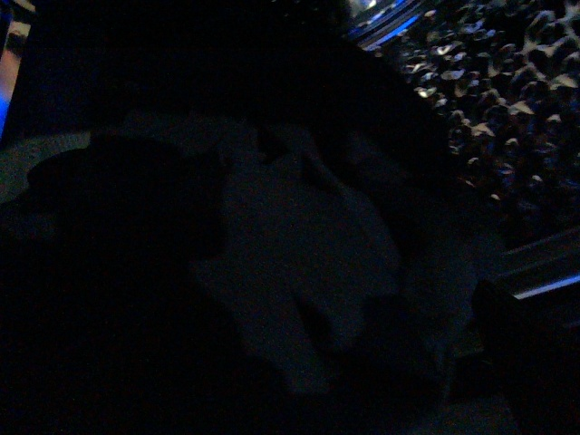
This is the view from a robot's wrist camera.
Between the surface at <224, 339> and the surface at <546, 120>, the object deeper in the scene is the surface at <546, 120>.
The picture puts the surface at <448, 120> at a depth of 32 centimeters.
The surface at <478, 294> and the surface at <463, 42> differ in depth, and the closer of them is the surface at <478, 294>.
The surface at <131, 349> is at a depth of 8 centimeters.
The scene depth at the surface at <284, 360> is 10 centimeters.
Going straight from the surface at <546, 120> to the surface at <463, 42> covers 11 centimeters.
